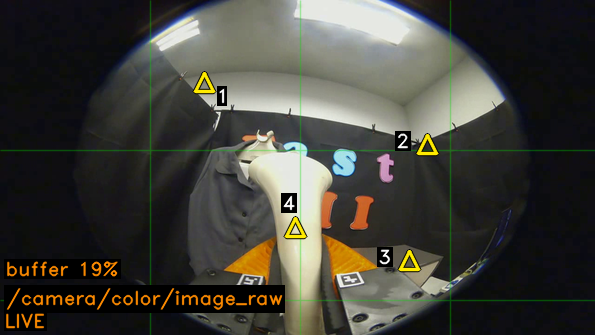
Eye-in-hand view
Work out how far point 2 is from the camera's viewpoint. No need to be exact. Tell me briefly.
Close to 119 cm.

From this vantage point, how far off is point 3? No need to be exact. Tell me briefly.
It's roughly 41 cm from the lens.

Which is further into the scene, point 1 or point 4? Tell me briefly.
The more distant is point 1.

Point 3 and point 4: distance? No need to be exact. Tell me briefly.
Somewhere around 66 cm.

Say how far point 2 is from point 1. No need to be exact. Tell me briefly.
~399 cm

